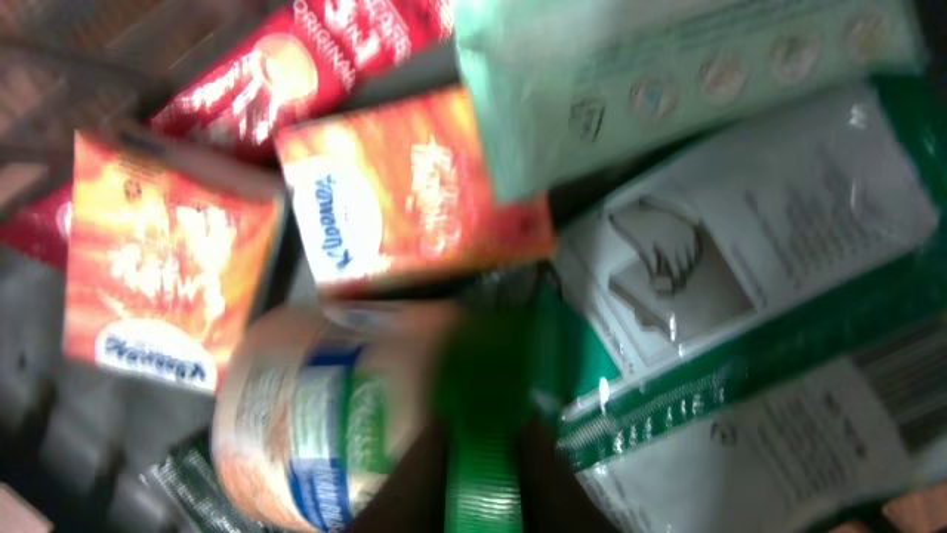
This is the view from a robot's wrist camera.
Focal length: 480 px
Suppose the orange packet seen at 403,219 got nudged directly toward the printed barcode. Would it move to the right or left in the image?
right
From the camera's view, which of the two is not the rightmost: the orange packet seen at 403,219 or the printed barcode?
the orange packet
